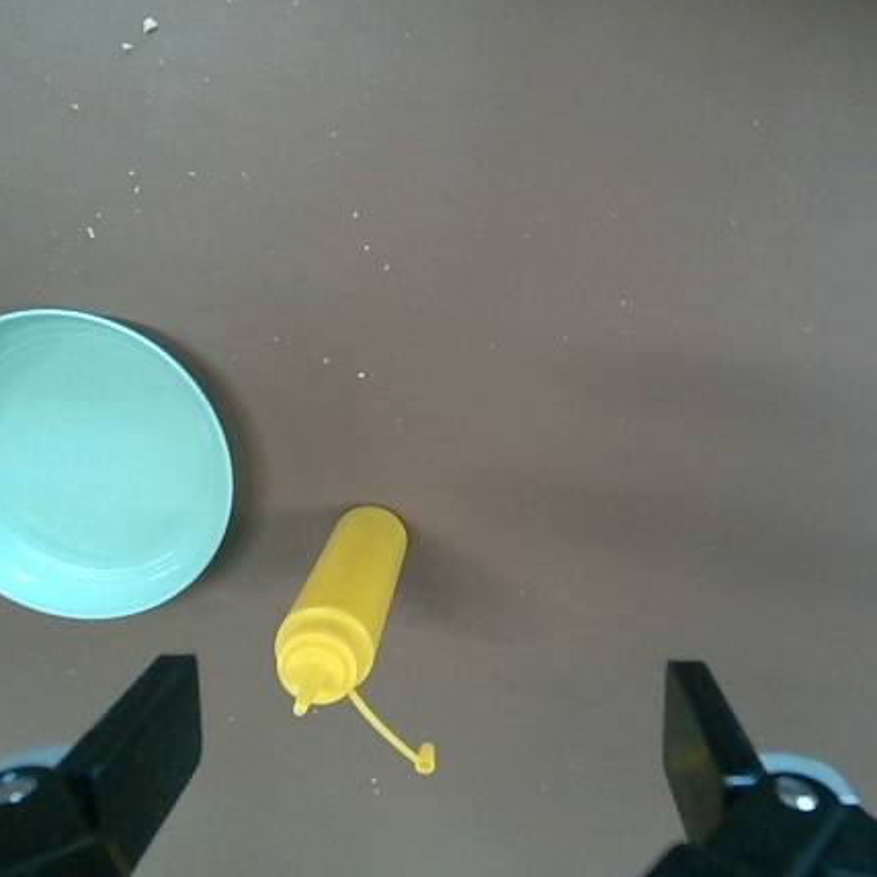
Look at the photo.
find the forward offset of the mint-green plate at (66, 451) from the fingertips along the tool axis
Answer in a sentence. For the fingertips to be even with the mint-green plate, the arm must advance 33.3 cm.
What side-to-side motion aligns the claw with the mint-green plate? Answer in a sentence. Relative to the jaws, the side-to-side position of the mint-green plate is 25.3 cm to the left.
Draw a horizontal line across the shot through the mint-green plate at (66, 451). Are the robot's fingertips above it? No.
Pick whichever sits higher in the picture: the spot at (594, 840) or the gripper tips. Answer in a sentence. In the picture, the gripper tips appear higher than the spot at (594, 840).
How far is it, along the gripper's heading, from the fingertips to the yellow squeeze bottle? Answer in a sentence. Depth-wise, along the approach, the yellow squeeze bottle lies in front of the fingers by 18.3 cm.
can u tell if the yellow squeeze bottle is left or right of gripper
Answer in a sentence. To center on the yellow squeeze bottle, the arm must translate left.
